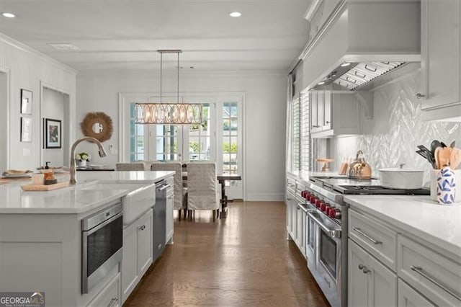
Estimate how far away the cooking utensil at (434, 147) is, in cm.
222.1
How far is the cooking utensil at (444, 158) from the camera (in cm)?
209.8
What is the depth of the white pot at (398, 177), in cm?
239.3
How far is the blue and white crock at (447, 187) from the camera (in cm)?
195.3
